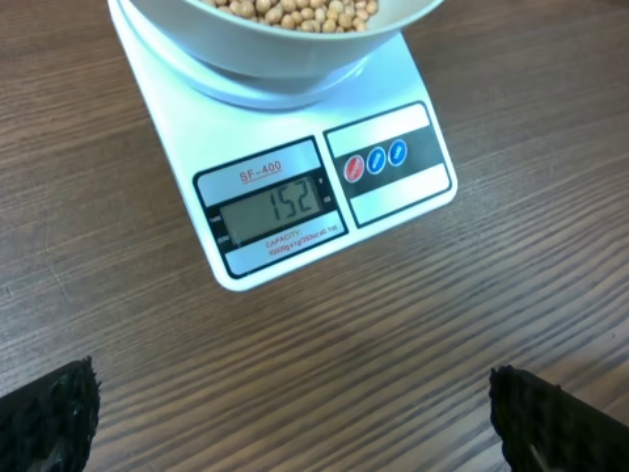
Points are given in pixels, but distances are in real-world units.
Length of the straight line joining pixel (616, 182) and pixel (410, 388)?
217 mm
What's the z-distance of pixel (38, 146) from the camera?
206 mm
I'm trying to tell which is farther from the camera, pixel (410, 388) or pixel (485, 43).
pixel (485, 43)
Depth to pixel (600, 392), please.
277 mm
